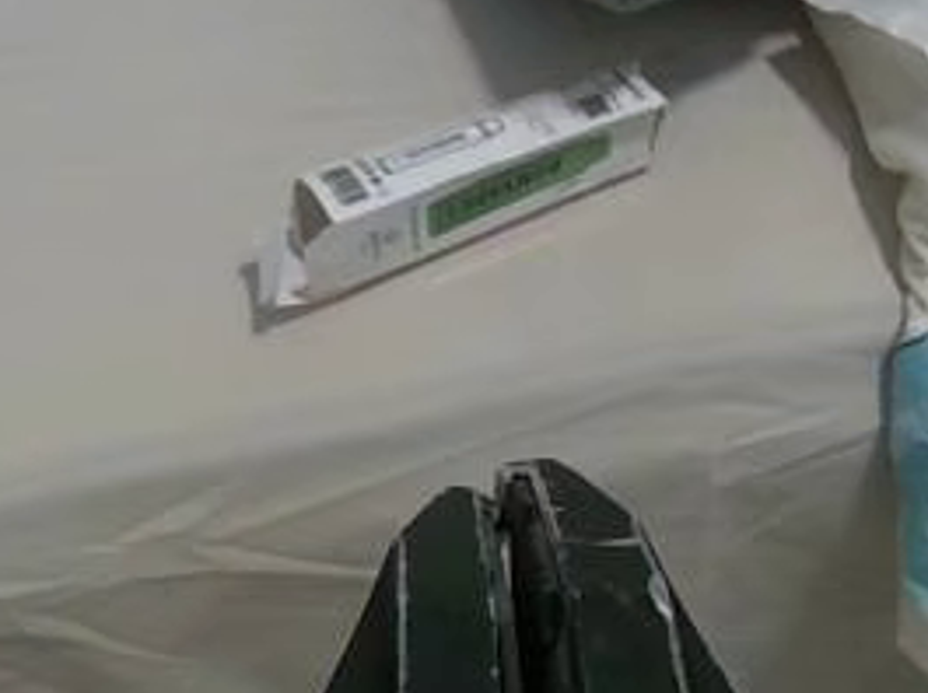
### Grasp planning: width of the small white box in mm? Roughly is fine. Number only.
37

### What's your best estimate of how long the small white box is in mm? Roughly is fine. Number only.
156

